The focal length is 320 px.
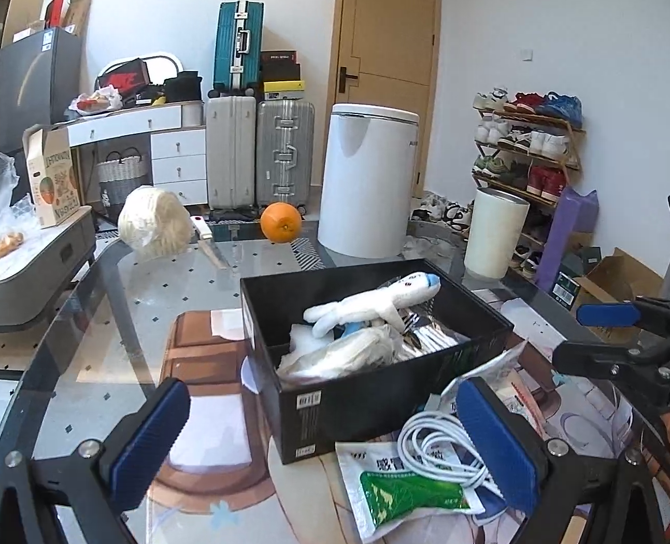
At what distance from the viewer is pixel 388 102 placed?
2.298 meters

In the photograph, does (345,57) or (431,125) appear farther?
(431,125)

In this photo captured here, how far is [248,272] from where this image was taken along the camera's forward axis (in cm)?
40.0

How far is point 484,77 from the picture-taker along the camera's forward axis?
178.7 cm

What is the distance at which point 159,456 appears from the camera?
0.244ft

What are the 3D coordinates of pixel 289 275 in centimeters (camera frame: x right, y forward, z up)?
(-3.6, 25.3, -0.3)

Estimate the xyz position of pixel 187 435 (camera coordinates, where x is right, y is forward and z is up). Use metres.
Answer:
(-0.100, 0.180, -0.111)

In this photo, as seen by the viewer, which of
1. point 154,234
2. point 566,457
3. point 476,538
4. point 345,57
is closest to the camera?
point 566,457

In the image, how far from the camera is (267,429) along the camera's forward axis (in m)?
0.197

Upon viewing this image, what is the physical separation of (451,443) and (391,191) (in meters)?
0.350

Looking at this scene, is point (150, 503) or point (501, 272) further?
point (501, 272)

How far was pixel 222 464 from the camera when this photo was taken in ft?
0.544

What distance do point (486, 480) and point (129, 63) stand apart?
248.8cm

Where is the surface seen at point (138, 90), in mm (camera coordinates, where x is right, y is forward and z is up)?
(-1235, 1500, 1178)

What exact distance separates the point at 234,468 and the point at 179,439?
0.045m

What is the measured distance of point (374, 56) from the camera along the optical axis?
206.8 cm

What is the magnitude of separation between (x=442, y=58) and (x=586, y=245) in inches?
75.41

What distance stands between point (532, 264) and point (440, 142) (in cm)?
141.3

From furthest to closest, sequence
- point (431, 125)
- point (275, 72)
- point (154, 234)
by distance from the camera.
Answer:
1. point (431, 125)
2. point (275, 72)
3. point (154, 234)

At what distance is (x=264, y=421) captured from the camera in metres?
0.203

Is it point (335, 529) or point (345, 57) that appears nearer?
point (335, 529)

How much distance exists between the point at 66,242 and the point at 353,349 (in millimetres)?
1044

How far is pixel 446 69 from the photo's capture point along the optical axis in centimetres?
213.2
